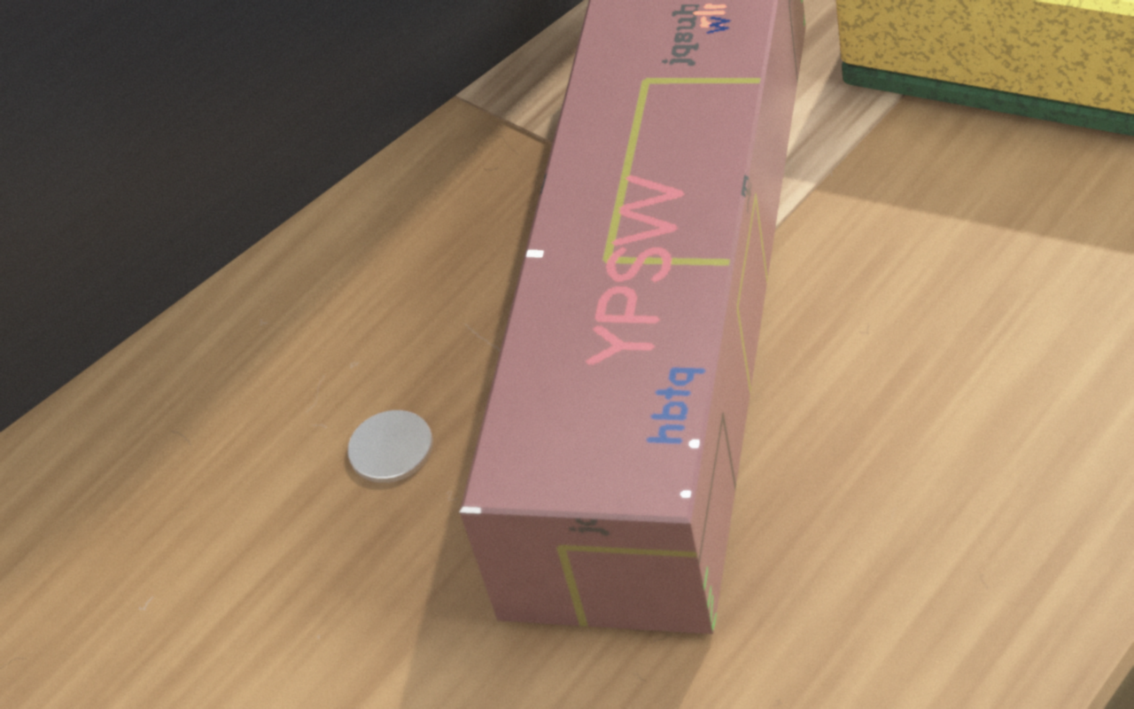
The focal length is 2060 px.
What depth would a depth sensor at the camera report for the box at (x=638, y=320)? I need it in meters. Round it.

0.41

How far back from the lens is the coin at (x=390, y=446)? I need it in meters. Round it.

0.45

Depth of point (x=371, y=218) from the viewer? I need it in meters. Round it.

0.50

